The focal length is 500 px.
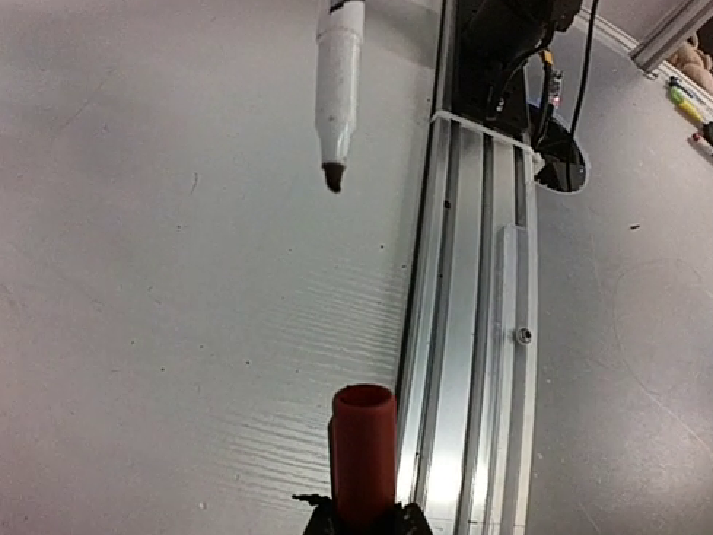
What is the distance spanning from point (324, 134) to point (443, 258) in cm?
24.4

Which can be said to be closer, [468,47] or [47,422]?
[47,422]

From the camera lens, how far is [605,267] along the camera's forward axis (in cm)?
38.3

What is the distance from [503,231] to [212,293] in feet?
0.68

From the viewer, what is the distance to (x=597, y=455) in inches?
11.99

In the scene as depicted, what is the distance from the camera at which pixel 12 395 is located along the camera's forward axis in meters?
0.21

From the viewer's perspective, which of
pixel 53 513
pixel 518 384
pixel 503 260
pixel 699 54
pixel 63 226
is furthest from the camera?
pixel 699 54

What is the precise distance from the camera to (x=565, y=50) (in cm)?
51.4

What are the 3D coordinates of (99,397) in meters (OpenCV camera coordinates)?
(-0.134, 0.067, 0.230)

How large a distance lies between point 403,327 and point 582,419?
147mm

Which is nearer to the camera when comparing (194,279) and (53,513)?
(53,513)

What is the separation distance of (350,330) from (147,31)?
276 millimetres

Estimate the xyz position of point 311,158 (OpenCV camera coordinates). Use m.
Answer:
(-0.031, -0.075, 0.335)

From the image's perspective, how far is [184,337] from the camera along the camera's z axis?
25.9 cm

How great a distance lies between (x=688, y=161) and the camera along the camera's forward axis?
1.739 ft

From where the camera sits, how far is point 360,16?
0.10 meters

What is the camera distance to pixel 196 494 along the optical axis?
227 millimetres

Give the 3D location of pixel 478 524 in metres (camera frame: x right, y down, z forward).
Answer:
(0.070, 0.149, 0.256)

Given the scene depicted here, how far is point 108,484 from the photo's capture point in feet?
0.70

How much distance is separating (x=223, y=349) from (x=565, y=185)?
31.4 cm

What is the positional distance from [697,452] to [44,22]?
25.55 inches

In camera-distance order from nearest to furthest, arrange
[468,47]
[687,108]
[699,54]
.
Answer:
[468,47] → [687,108] → [699,54]
